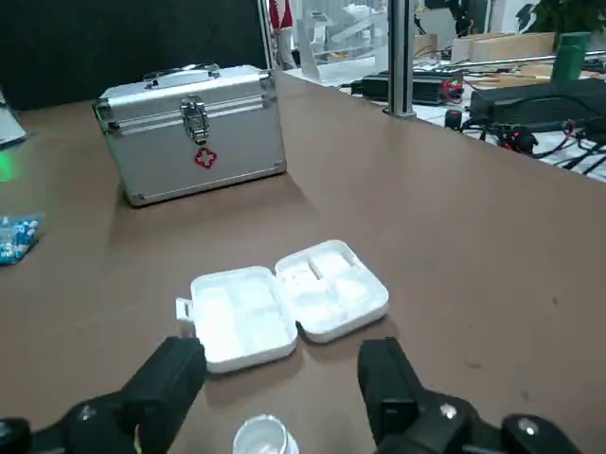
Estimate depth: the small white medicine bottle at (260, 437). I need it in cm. Approximately 18.2 centimetres
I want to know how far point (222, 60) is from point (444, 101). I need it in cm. Approximately 114.7 centimetres
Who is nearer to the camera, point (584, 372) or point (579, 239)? Point (584, 372)
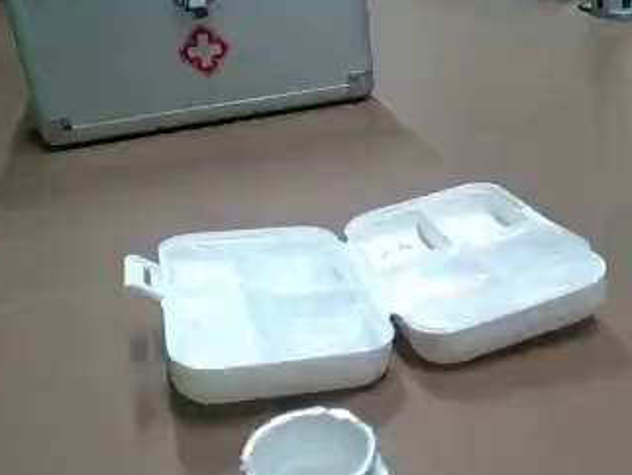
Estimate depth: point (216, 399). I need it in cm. Approximately 23.8 centimetres
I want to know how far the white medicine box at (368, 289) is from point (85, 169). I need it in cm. Approximately 29.3 centimetres
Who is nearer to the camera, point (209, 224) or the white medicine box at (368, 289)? The white medicine box at (368, 289)
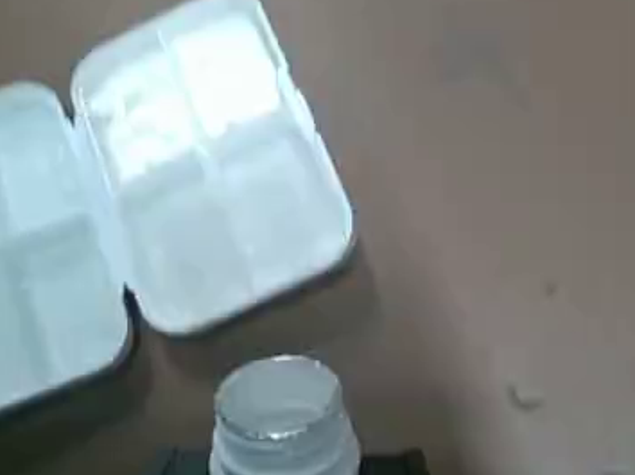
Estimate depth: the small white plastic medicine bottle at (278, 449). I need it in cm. Approximately 12.0 centimetres
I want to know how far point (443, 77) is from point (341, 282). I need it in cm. Approximately 8.3 centimetres
